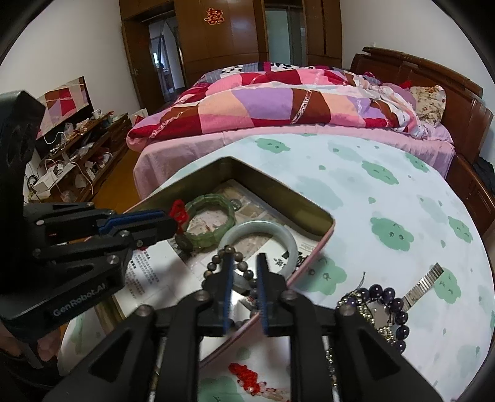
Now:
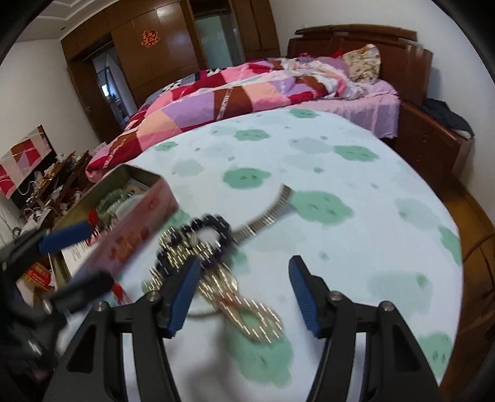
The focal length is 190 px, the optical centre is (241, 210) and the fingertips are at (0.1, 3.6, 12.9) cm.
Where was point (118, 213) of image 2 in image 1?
[217, 227]
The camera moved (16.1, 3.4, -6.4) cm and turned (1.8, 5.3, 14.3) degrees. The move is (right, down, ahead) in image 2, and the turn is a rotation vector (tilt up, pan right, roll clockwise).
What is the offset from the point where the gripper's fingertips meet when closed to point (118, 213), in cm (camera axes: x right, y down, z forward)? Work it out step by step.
Same point in image 1: (217, 227)
Lens distortion: too large to triangulate
Depth ≈ 23.8 cm
Right of the camera ≈ -18.1 cm
Down from the camera ≈ 0.3 cm
From the fingertips = (right, down, depth) − fingertips = (-18.1, 0.3, 23.8) − (0.1, 3.6, 12.9) = (-18.2, -3.3, 10.9) cm
Is that point where the fingertips would close? no
